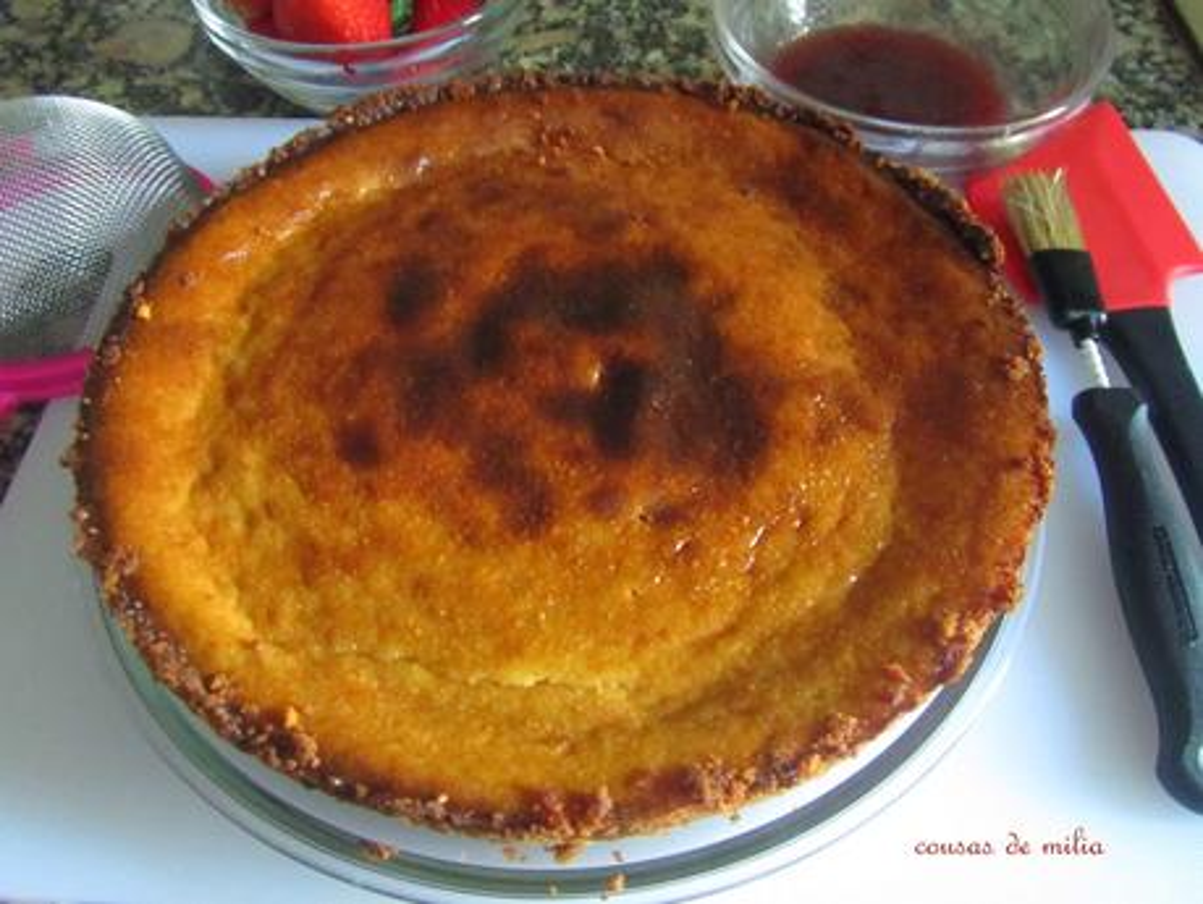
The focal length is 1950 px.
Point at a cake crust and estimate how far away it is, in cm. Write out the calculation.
Location: (575, 493)
Edge pixels: (79, 509), (1047, 431)
Size in pixels = √((1047 − 79)² + (509 − 431)²) = 971 px
Real size ≈ 24.7 cm
Depth = focal length × real size / size in pixels = 1950 × 24.7 / 971 = 49.6 cm
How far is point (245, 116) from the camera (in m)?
0.674
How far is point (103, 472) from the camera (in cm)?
49.2
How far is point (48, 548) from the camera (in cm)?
54.0
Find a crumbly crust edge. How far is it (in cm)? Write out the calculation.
Location: (538, 805)
Edge pixels: (114, 609), (1049, 467)
Size in pixels = √((1049 − 114)² + (609 − 467)²) = 946 px
Real size ≈ 22.1 cm
Depth = focal length × real size / size in pixels = 1950 × 22.1 / 946 = 45.6 cm
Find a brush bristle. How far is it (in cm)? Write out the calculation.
Location: (1041, 213)
Edge pixels: (1018, 176), (1068, 250)
Size in pixels = √((1068 − 1018)² + (250 − 176)²) = 89 px
Real size ≈ 2.7 cm
Depth = focal length × real size / size in pixels = 1950 × 2.7 / 89 = 59.2 cm
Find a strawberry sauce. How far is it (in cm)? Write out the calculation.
Location: (892, 77)
Edge pixels: (779, 53), (1005, 98)
Size in pixels = √((1005 − 779)² + (98 − 53)²) = 230 px
Real size ≈ 7.6 cm
Depth = focal length × real size / size in pixels = 1950 × 7.6 / 230 = 64.4 cm
